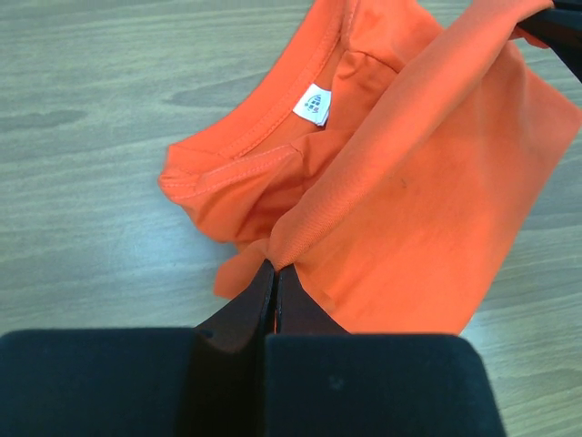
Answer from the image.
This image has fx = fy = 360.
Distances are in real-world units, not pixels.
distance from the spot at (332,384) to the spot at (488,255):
25.8 cm.
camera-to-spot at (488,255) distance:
25.0 cm.
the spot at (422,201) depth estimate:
24.2 cm.
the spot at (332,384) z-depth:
3.1 cm.
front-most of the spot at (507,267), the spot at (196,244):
The spot at (196,244).
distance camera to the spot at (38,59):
22.1 cm.
